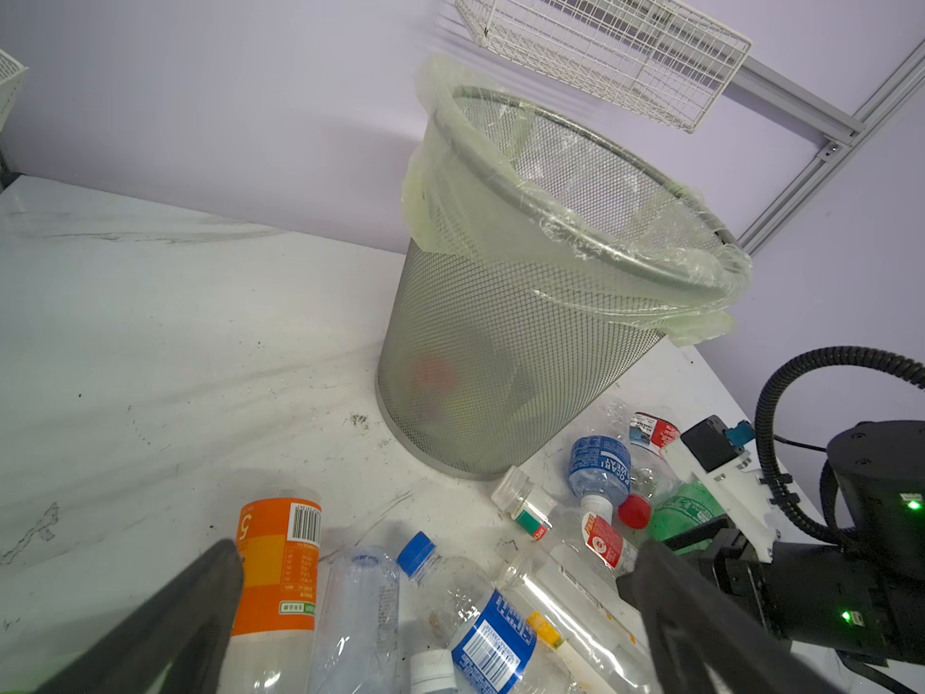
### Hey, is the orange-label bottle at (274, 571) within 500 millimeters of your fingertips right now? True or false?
true

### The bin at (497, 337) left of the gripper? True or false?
false

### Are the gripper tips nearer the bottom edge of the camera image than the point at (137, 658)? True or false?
false

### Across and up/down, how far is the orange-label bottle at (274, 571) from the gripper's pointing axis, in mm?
110 millimeters to the left, 153 millimeters down

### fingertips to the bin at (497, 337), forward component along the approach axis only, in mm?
204 millimeters

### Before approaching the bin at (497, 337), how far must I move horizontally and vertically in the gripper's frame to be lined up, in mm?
42 millimeters to the right, 43 millimeters down

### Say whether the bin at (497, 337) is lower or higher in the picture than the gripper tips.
higher

